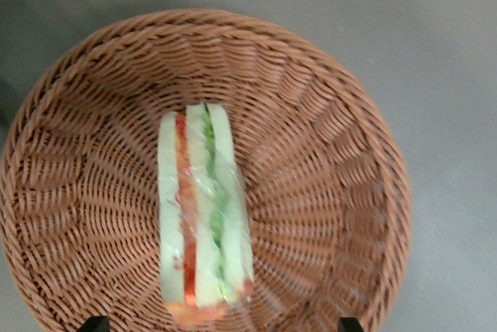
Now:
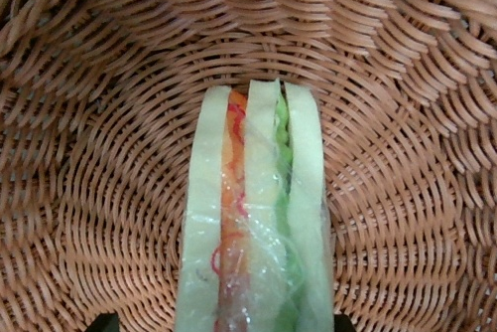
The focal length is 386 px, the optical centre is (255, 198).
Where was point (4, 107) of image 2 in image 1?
[43, 143]
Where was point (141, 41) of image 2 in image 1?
[120, 92]
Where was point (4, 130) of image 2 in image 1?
[44, 157]
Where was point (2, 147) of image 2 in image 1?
[43, 168]
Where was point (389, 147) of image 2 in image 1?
[280, 134]
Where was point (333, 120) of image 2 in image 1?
[244, 122]
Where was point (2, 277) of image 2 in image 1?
[49, 254]
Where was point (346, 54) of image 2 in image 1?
[244, 82]
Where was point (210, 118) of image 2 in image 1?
[166, 129]
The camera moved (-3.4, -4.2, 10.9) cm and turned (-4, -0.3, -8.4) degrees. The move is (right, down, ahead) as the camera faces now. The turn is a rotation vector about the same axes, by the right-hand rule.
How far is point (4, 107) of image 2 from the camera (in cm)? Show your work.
Same point in image 1: (43, 143)
Lens distortion: small
Corrected for the turn = (43, 143) rotated by (4, 0.3, 8.4) degrees = (55, 85)
Parallax in x = 55 - 4 = 51 px
Pixels from centre = 55 - 255 = -200 px
Depth = (focal length * move right - pixels from centre * move ahead) / parallax = (386 * (-3.4) - (-200) * 10.9) / 51 = (-1312.4 - (-2180)) / 51 = 867.6 / 51 = 17.0 cm
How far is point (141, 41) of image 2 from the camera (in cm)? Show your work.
Same point in image 1: (120, 92)
Lens distortion: small
Corrected for the turn = (120, 92) rotated by (4, 0.3, 8.4) degrees = (138, 44)
Parallax in x = 138 - 141 = -3 px, too small to triangulate
Depth by eye: about 17.5 cm
